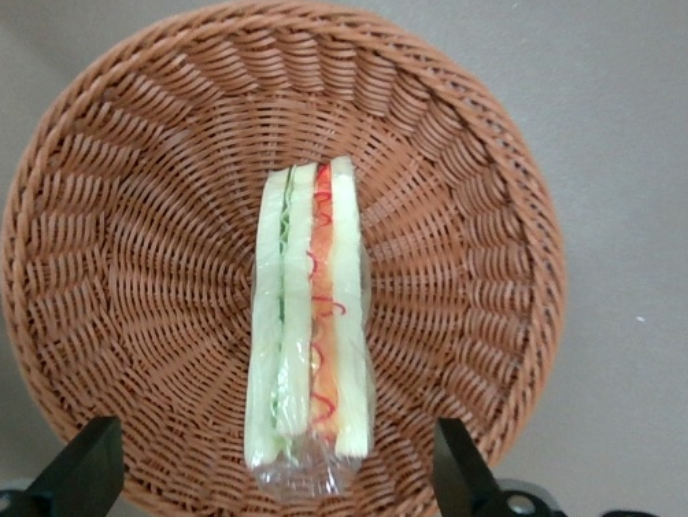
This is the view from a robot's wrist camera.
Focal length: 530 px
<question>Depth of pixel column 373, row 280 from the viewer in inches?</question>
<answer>about 12.0 in</answer>
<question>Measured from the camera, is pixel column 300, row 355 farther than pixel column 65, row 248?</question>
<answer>nope</answer>
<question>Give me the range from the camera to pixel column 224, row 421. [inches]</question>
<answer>about 13.1 in</answer>
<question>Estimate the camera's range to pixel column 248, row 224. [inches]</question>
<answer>about 11.9 in</answer>
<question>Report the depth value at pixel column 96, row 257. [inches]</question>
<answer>about 12.3 in</answer>
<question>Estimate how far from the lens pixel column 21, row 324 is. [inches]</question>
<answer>about 11.0 in</answer>
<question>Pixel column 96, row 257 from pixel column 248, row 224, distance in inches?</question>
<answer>about 3.8 in</answer>
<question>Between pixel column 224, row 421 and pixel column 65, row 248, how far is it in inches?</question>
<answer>about 5.6 in</answer>
